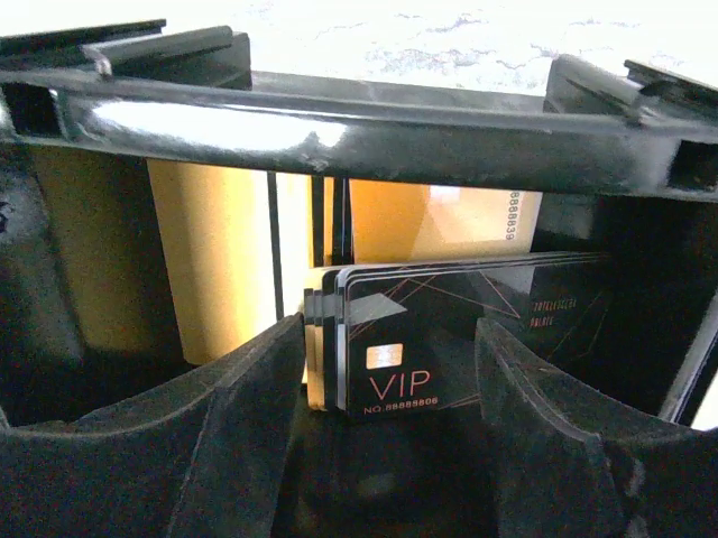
Depth estimate for the surface at x=245, y=482, please. Round it. Don't use digits.
Ten centimetres

How far does the surface at x=375, y=270 lie from the point of view of this shot? Round it. Don't use digits.
Fourteen centimetres

Is the surface at x=107, y=237 or the surface at x=347, y=437 the nearer one?
The surface at x=107, y=237

